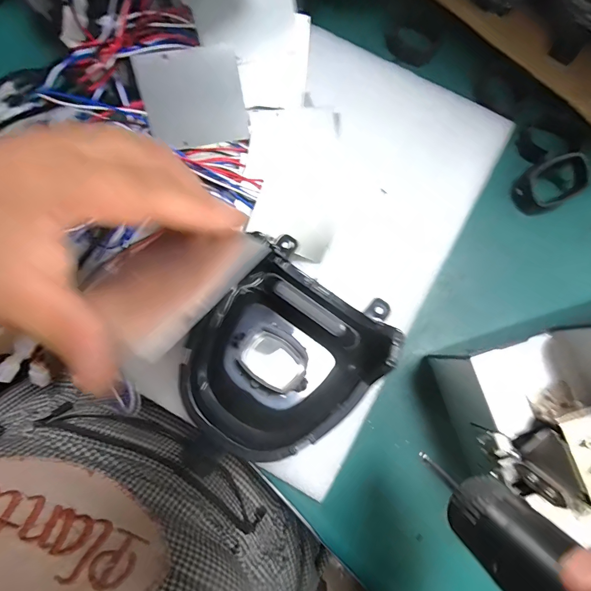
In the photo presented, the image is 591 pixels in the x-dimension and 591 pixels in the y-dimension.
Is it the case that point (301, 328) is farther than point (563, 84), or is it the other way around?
point (563, 84)

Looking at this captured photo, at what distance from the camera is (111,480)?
0.246 metres

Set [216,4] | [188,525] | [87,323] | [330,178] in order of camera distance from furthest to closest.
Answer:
1. [330,178]
2. [188,525]
3. [216,4]
4. [87,323]

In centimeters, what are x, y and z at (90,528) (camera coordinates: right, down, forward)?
(-11.8, 13.4, 21.0)

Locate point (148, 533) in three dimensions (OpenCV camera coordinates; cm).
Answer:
(-9.1, 14.8, 22.7)

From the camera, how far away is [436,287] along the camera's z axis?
301mm

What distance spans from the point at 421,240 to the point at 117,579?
303 millimetres

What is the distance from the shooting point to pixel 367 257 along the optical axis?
0.305 m

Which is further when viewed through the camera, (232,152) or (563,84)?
(563,84)

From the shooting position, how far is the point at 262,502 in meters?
0.358

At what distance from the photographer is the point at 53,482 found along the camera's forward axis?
22.3cm

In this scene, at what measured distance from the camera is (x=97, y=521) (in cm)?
21.6

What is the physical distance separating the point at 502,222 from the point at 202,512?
0.337 metres

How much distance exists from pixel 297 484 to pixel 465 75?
0.386 metres

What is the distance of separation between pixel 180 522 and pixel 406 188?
12.15 inches

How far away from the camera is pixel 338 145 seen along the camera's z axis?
29.8 cm

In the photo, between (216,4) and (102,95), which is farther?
(102,95)

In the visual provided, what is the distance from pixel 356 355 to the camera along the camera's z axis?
0.267m

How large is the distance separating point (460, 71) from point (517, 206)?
0.140m

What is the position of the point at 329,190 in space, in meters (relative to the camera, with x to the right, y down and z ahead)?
(0.027, -0.086, 0.298)

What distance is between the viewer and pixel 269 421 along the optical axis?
0.851ft

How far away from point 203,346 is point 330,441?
0.122 meters

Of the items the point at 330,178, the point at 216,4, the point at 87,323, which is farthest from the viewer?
the point at 330,178
